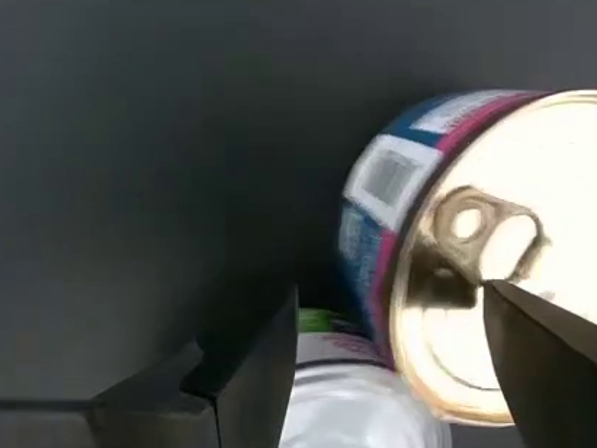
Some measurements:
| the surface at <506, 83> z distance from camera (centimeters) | 13.4 |
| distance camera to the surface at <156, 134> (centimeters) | 11.3 |
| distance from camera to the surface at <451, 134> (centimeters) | 9.8 |
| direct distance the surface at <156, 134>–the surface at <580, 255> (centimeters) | 10.5 |
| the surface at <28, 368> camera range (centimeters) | 12.2 |
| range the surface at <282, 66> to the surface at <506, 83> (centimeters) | 6.8 |
